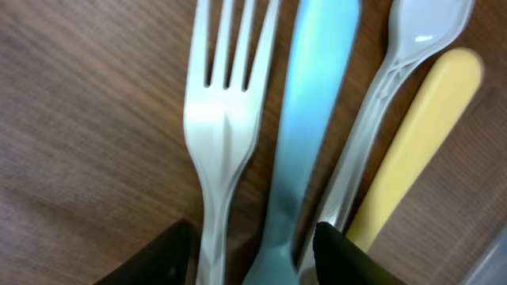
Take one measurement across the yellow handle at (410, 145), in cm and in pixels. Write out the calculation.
Physical size: about 1.7 cm
Edge pixels: (395, 136), (430, 158)
Apparent size = sqrt((430 - 395)^2 + (158 - 136)^2) = 41 px
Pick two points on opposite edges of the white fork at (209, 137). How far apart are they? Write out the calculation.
Physical size: about 2.5 cm
Edge pixels: (184, 133), (254, 144)
Apparent size = sqrt((254 - 184)^2 + (144 - 133)^2) = 71 px
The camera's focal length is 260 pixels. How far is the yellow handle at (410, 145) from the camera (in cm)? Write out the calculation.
Distance = focal length * physical size / apparent size = 260 * 1.7 / 41 = 10.8 cm
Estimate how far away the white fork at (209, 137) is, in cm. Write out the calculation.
Distance = focal length * physical size / apparent size = 260 * 2.5 / 71 = 9.2 cm
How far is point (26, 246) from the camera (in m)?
0.091
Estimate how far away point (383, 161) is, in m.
0.108
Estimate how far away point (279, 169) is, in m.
0.097
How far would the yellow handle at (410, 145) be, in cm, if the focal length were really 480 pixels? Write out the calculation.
Distance = focal length * physical size / apparent size = 480 * 1.7 / 41 = 19.9 cm
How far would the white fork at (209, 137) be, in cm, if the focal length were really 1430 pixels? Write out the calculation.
Distance = focal length * physical size / apparent size = 1430 * 2.5 / 71 = 50.4 cm
